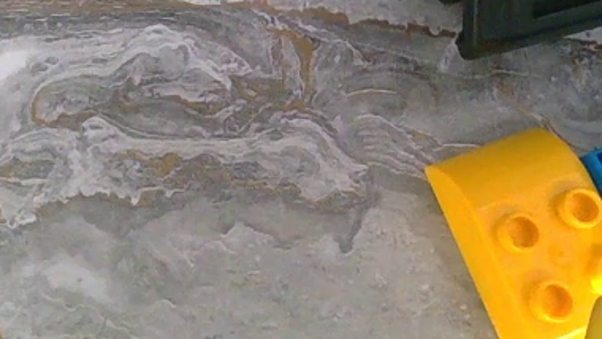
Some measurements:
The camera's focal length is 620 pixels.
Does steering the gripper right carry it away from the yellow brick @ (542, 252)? no
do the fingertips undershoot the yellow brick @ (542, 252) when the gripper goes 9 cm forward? no
